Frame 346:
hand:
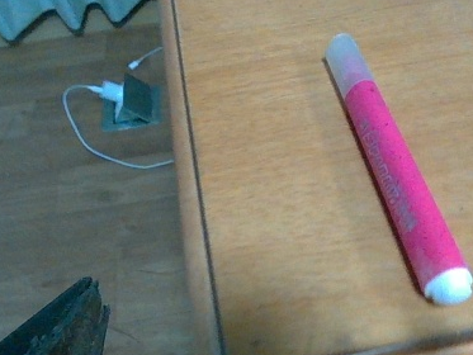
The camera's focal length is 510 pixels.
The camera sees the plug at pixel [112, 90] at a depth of 40.6 inches.
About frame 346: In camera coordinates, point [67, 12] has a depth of 47.4 inches.
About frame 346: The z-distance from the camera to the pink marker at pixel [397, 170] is 7.1 inches.
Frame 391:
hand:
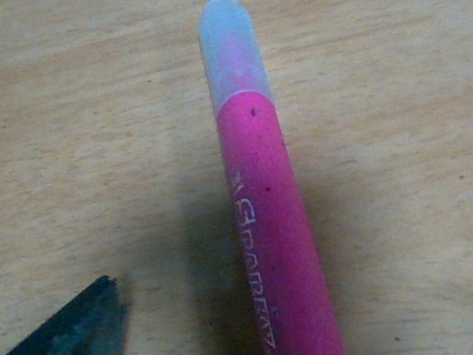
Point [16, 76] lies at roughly 6.3 inches from the camera.
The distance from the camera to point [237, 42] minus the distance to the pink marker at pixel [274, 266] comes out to 1.4 inches.
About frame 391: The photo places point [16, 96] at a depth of 6.1 inches.
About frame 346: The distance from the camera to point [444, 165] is 7.7 inches.
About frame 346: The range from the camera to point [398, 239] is 6.9 inches.
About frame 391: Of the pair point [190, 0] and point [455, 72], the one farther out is point [190, 0].
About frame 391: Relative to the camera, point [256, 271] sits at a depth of 4.0 inches.
